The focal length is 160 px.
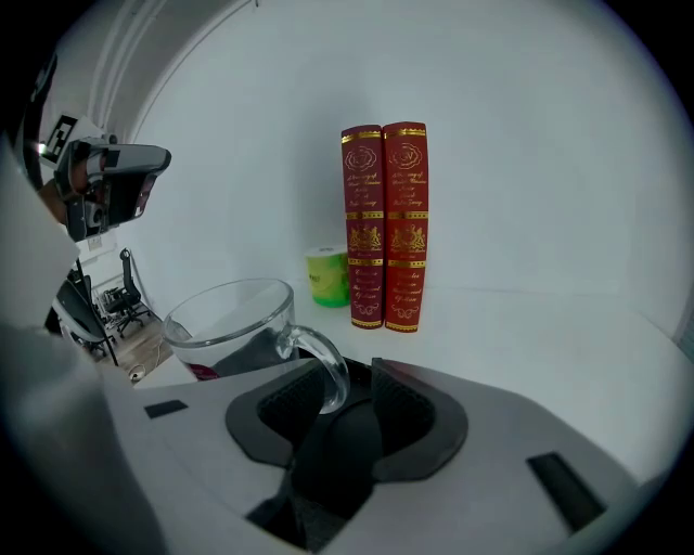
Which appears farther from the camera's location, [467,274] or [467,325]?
[467,274]

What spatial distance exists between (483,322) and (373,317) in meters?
0.190

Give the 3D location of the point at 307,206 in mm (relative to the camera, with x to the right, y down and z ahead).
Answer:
(-99, -174, 374)

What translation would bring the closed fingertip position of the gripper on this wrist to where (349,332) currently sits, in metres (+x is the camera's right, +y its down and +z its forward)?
(0.009, 0.032, 0.140)

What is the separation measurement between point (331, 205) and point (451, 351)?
363mm

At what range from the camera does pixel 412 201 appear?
16.9 cm

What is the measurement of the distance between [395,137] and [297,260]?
366 mm

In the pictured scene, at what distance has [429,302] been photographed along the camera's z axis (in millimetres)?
300

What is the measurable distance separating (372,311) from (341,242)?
0.208m

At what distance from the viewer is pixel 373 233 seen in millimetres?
198

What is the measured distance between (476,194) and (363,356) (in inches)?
14.41

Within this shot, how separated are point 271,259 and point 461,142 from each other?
554mm

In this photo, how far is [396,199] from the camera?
0.575 feet

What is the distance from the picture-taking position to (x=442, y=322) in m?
0.241

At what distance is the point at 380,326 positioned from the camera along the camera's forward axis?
0.246 meters

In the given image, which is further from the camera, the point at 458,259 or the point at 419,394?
the point at 458,259

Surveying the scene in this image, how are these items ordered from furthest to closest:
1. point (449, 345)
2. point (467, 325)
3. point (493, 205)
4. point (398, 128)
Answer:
point (493, 205) > point (467, 325) > point (449, 345) > point (398, 128)

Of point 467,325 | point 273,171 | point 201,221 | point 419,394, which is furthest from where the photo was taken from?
point 201,221

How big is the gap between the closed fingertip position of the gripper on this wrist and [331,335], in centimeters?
14.1

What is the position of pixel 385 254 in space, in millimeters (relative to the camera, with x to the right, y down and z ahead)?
(49, -31, 210)

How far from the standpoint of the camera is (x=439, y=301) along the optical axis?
0.979 ft

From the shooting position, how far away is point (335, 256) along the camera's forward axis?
0.282 meters

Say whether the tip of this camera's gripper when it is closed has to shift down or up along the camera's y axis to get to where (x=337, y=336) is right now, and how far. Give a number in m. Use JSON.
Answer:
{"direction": "down", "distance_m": 0.036}

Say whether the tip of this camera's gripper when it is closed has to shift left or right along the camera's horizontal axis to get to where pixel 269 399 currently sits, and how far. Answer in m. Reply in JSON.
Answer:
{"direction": "left", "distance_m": 0.027}

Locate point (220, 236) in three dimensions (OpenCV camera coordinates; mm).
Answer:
(-461, -148, 495)

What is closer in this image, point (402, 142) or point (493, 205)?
point (402, 142)

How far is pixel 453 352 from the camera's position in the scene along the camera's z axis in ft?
0.601
